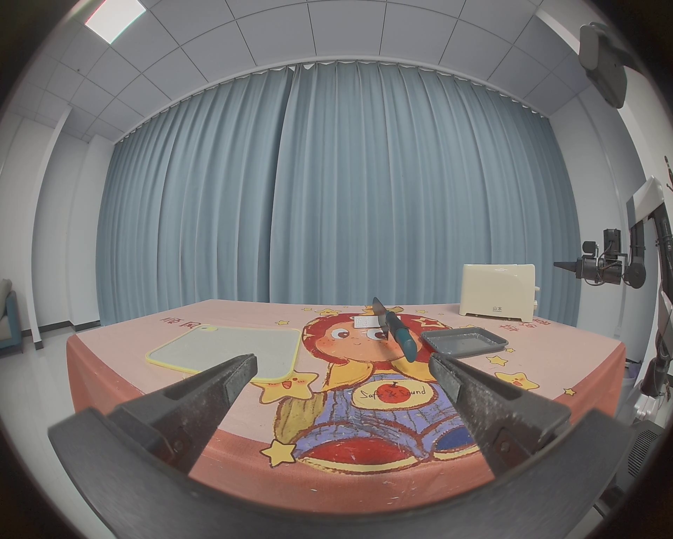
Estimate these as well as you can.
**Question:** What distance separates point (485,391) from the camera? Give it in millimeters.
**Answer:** 49 mm.

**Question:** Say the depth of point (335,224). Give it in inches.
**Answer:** 45.5 in.

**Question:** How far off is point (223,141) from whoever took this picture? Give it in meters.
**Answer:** 1.218 m.

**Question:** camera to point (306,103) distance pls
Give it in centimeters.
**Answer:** 118.2 cm.

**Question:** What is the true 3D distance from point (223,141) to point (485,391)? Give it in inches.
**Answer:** 75.5 in.

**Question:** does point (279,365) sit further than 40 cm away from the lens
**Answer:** No.

